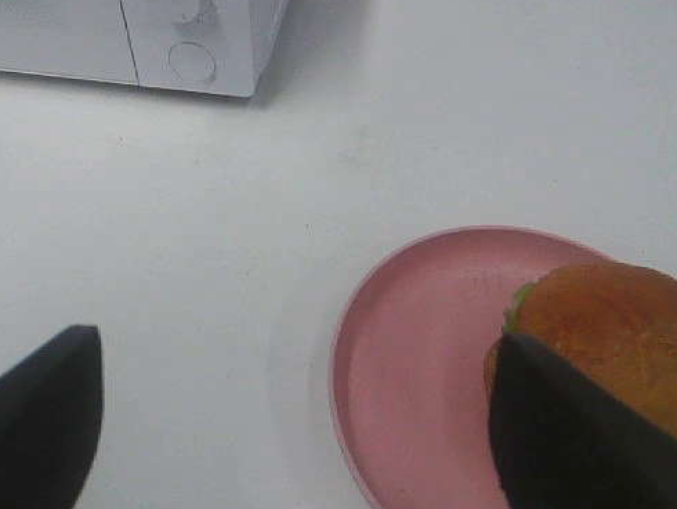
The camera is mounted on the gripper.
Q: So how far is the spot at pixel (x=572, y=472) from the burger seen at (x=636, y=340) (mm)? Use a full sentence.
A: The segment joining the spot at pixel (x=572, y=472) and the burger seen at (x=636, y=340) has a length of 195 mm.
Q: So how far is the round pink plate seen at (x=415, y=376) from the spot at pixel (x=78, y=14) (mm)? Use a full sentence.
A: The segment joining the round pink plate seen at (x=415, y=376) and the spot at pixel (x=78, y=14) has a length of 346 mm.
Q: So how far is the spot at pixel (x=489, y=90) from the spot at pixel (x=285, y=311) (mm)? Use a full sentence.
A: The segment joining the spot at pixel (x=489, y=90) and the spot at pixel (x=285, y=311) has a length of 264 mm.
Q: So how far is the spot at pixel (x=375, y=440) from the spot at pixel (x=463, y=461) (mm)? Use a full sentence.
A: The segment joining the spot at pixel (x=375, y=440) and the spot at pixel (x=463, y=461) has a length of 45 mm.
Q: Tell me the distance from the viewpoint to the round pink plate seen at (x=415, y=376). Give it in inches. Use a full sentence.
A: The round pink plate seen at (x=415, y=376) is at a depth of 15.3 in.
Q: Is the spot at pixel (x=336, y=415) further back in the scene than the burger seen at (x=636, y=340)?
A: Yes.
